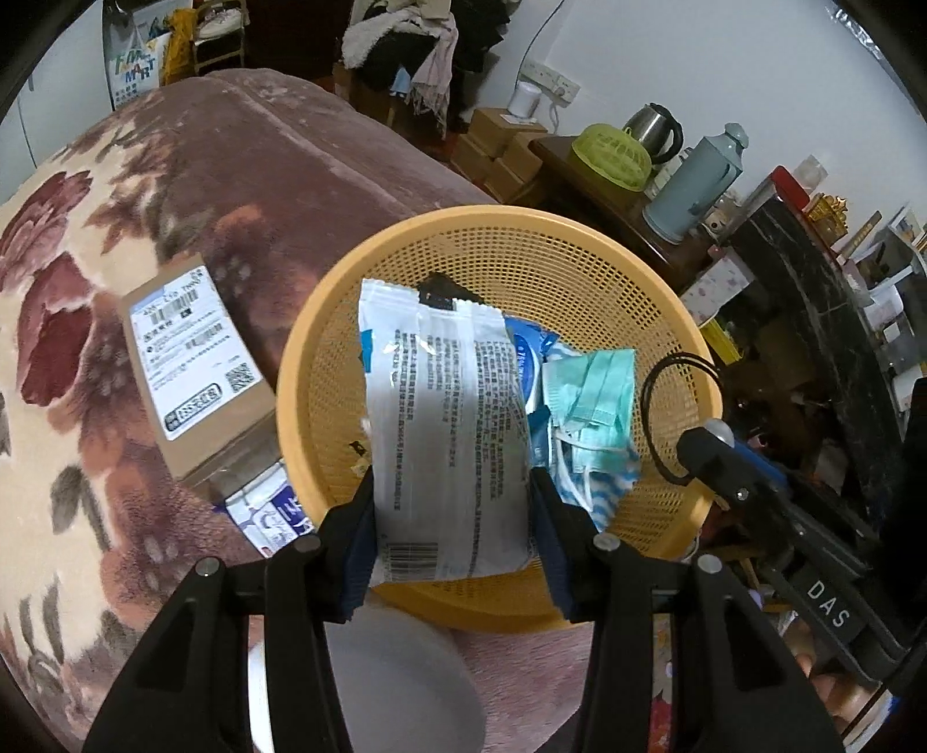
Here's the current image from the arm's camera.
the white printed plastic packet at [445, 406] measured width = 4.8cm
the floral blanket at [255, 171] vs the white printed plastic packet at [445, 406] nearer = the white printed plastic packet
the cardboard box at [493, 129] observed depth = 107.3cm
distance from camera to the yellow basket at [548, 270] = 27.3cm
